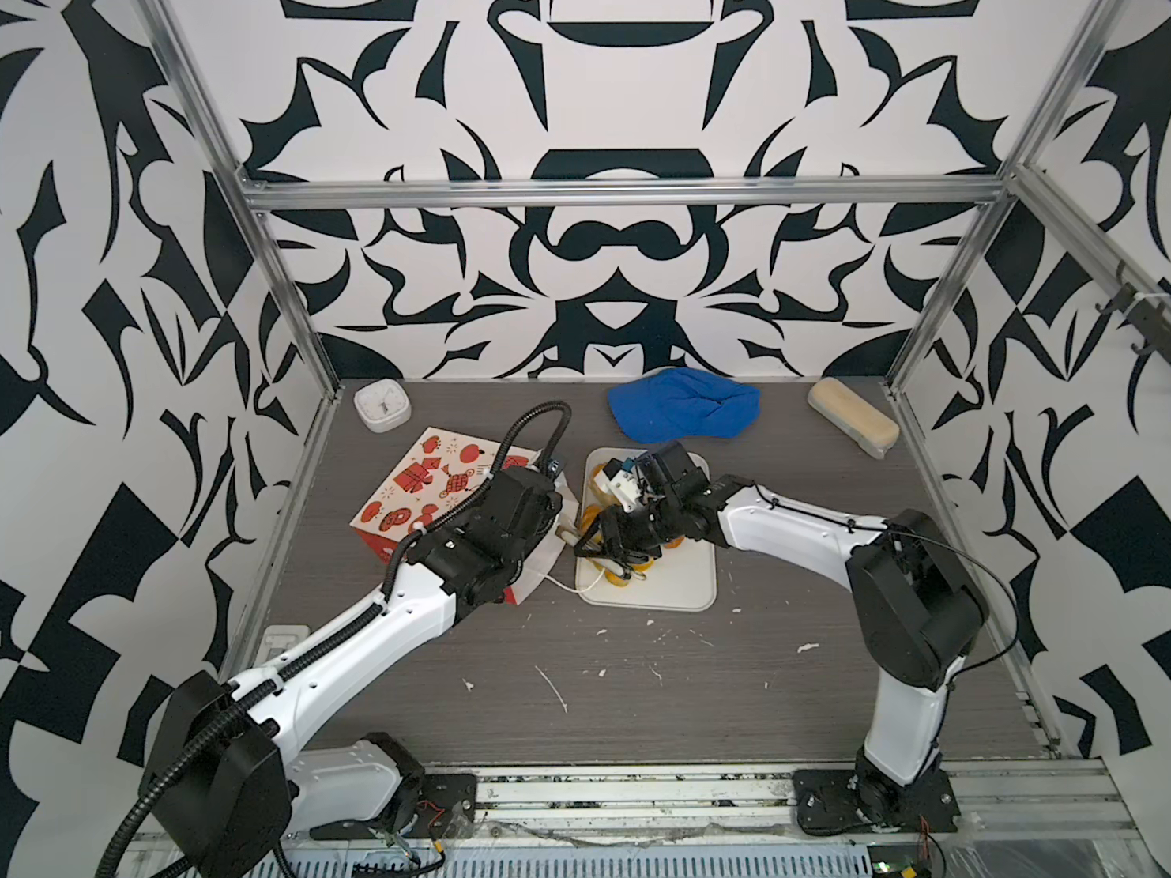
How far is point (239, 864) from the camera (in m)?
0.430
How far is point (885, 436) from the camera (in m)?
1.107
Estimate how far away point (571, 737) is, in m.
0.812
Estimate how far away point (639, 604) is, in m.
0.921
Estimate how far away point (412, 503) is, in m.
0.908
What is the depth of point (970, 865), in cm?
71.3
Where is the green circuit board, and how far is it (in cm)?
(897, 868), 71.8 cm
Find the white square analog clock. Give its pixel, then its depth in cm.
(384, 405), 114.9 cm
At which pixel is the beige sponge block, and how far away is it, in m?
(871, 428), 1.117 m
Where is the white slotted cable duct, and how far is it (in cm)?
(751, 866), 71.4 cm
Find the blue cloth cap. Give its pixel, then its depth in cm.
(678, 403), 113.9 cm
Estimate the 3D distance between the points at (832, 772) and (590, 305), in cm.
83.8
